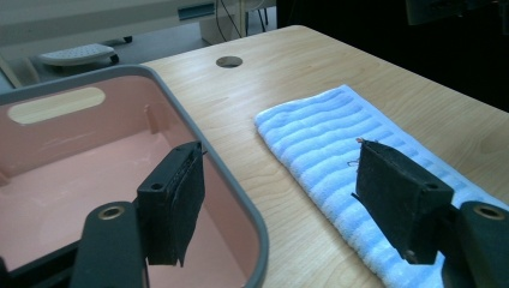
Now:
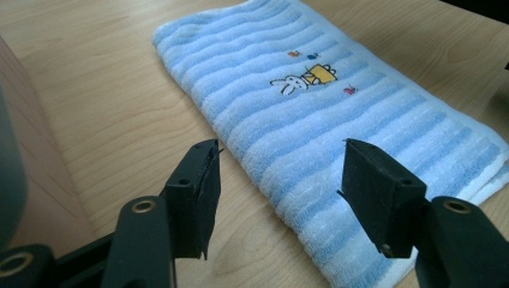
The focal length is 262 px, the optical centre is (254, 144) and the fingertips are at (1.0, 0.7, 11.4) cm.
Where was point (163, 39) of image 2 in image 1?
[264, 122]
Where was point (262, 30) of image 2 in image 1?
[334, 119]
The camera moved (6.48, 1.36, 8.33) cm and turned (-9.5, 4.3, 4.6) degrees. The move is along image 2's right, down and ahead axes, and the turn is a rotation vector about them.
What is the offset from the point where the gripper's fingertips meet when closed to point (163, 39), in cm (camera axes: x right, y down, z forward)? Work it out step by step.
In image 1: (264, 122)
Lens distortion: small
Corrected for the turn = (264, 122) rotated by (9.5, -4.3, -4.6) degrees = (241, 77)
Disparity in x = 241 - 163 = 78 px
Pixels from centre = 241 - 254 = -13 px
Depth = (focal length * move right - pixels from centre * move ahead) / disparity = (262 * 6.48 - (-13) * 8.33) / 78 = (1697.76 - (-108.29)) / 78 = 1806.05 / 78 = 23.2 cm
Right of the camera = (x - centre x) * depth / focal length = (163 - 254) * 23.2 / 262 = -8.1 cm
Down from the camera = (y - centre y) * depth / focal length = (39 - 144) * 23.2 / 262 = -9.3 cm
Offset = (right, down, depth) - fingertips = (-8.1, -9.3, 23.2) - (1.0, 0.7, 11.4) = (-9.1, -10.0, 11.8) cm
Is that point where the fingertips would close? no
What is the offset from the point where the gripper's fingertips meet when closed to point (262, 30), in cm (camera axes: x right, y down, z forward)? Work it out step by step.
In image 1: (334, 119)
Lens distortion: small
Corrected for the turn = (334, 119) rotated by (9.5, -4.3, -4.6) degrees = (311, 69)
Disparity in x = 311 - 262 = 49 px
Pixels from centre = 311 - 254 = 57 px
Depth = (focal length * move right - pixels from centre * move ahead) / disparity = (262 * 6.48 - 57 * 8.33) / 49 = (1697.76 - 474.81) / 49 = 1222.95 / 49 = 25.0 cm
Right of the camera = (x - centre x) * depth / focal length = (262 - 254) * 25.0 / 262 = 0.8 cm
Down from the camera = (y - centre y) * depth / focal length = (30 - 144) * 25.0 / 262 = -10.9 cm
Offset = (right, down, depth) - fingertips = (0.8, -10.9, 25.0) - (1.0, 0.7, 11.4) = (-0.2, -11.6, 13.6) cm
Is that point where the fingertips would close? no
